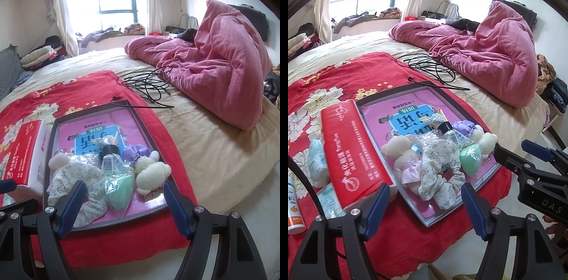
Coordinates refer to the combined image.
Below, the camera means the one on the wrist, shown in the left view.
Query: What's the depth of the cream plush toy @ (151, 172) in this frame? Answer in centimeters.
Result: Approx. 20.2 centimetres.
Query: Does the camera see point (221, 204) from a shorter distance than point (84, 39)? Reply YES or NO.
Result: YES.
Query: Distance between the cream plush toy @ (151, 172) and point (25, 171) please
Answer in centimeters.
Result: Approx. 21.1 centimetres.
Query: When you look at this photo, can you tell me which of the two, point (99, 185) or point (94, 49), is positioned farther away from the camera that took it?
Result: Point (94, 49).
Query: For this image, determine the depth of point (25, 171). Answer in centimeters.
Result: Approx. 15.6 centimetres.
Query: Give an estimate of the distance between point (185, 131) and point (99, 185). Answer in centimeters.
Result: Approx. 24.6 centimetres.
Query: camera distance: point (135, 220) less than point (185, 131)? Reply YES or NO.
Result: YES.
